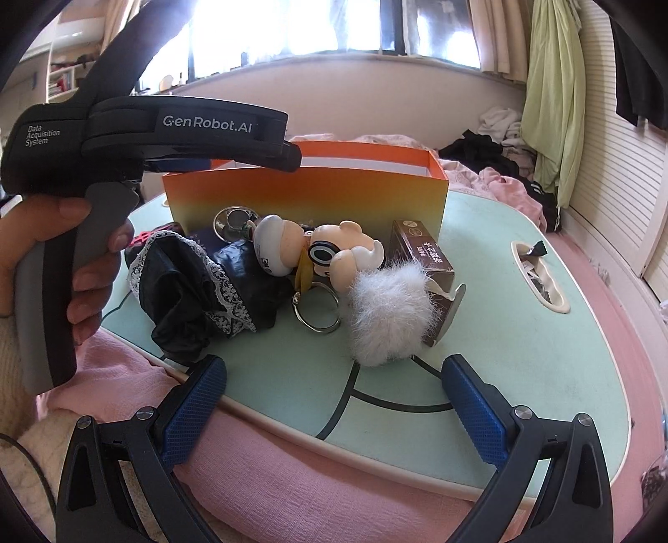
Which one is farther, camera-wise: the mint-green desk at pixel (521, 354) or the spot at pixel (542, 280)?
the spot at pixel (542, 280)
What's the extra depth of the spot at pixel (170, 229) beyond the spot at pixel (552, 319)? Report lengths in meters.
0.051 m
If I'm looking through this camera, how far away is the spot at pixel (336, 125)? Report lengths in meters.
1.191 m
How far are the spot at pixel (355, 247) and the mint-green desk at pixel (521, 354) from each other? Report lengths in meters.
0.113 m
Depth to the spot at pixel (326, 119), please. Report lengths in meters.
1.181 m
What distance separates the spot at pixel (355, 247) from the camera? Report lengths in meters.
0.113 m
